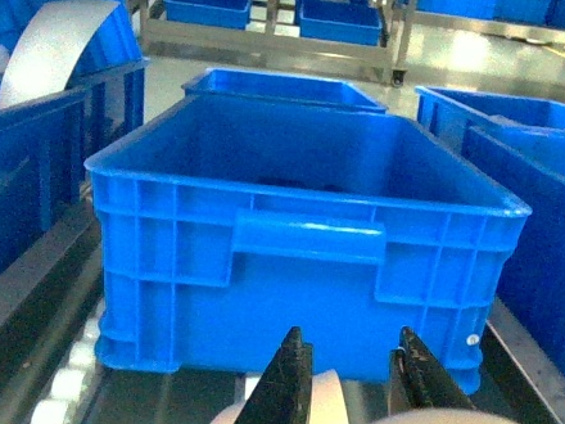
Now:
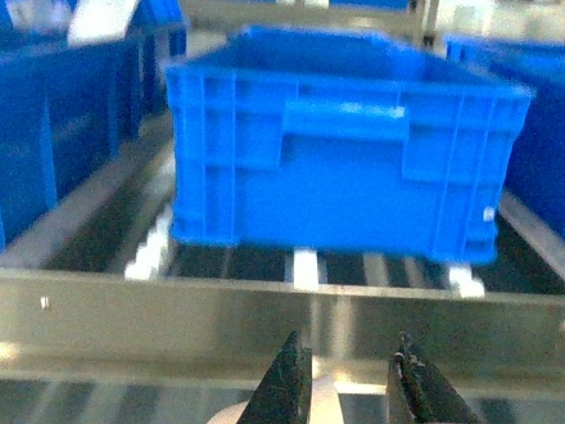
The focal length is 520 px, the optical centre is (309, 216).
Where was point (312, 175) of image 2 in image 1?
[269, 294]
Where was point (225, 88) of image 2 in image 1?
[164, 194]
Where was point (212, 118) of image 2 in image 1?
[148, 227]
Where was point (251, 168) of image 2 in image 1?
[195, 284]
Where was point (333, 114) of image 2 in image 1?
[295, 233]
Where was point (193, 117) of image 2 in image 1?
[124, 226]
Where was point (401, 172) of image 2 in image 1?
[374, 294]
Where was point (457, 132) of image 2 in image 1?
[441, 252]
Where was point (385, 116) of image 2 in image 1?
[357, 234]
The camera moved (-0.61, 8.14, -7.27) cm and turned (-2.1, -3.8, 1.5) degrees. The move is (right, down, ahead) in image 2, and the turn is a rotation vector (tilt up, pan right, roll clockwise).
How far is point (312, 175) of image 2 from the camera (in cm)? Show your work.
Same point in image 1: (269, 294)
Lens distortion: small
Without the rotation = (269, 294) rotated by (2.1, 3.8, -1.5) degrees = (305, 275)
Shift in y = 275 - 175 = 100 px
Pixels from centre = 275 - 216 = 59 px
Depth = (focal length * move down - pixels from centre * move ahead) / shift = (520 * 8.14 - 59 * (-7.27)) / 100 = (4232.8 - (-428.93)) / 100 = 4661.73 / 100 = 46.6 cm
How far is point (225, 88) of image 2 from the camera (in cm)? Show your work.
Same point in image 1: (164, 194)
Lens distortion: small
Without the rotation = (164, 194) rotated by (2.1, 3.8, -1.5) degrees = (200, 179)
Shift in y = 179 - 88 = 91 px
Pixels from centre = 179 - 216 = -37 px
Depth = (focal length * move down - pixels from centre * move ahead) / shift = (520 * 8.14 - (-37) * (-7.27)) / 91 = (4232.8 - 268.99) / 91 = 3963.81 / 91 = 43.6 cm
